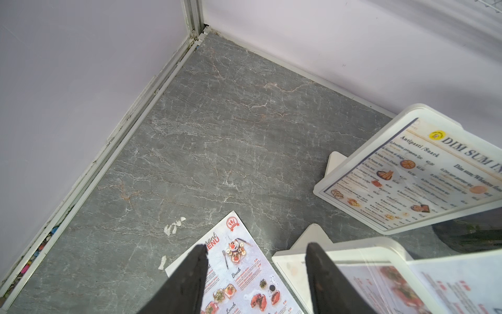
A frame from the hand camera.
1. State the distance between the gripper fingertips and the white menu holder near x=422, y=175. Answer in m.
~0.271 m
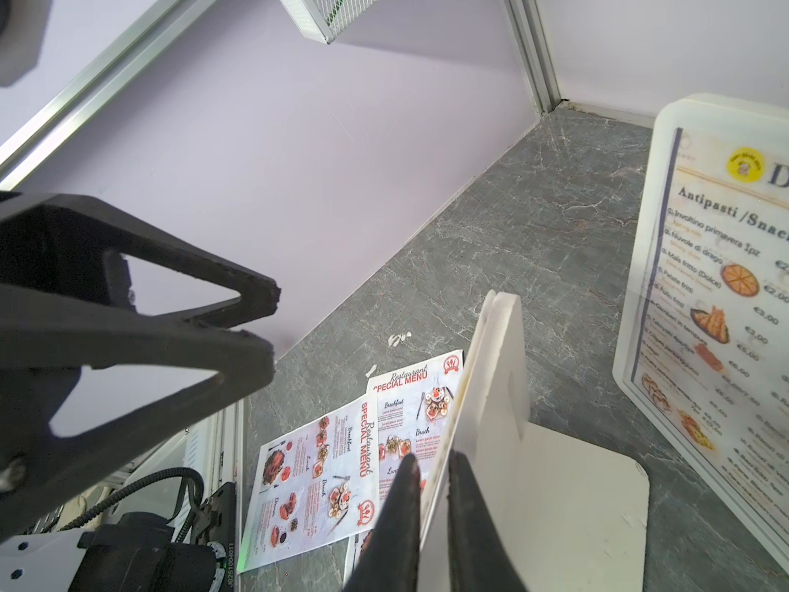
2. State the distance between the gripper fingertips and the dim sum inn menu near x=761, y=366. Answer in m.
~0.164 m
